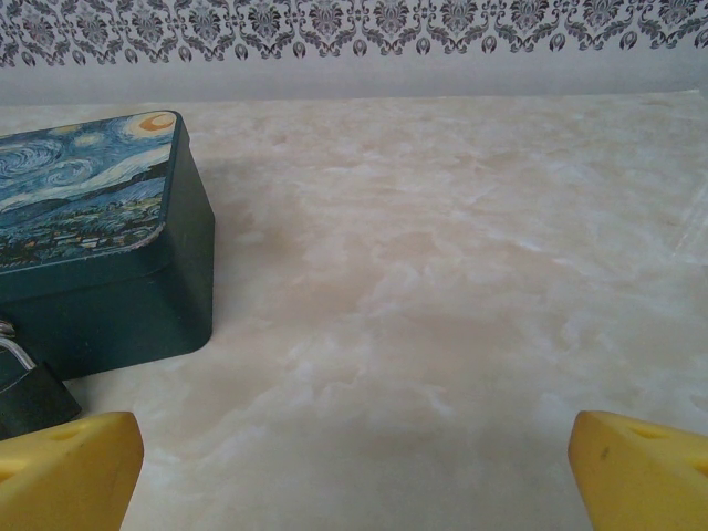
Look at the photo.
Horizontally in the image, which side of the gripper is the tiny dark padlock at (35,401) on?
left
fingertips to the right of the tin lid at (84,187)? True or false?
true
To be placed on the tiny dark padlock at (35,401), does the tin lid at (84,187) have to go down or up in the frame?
down
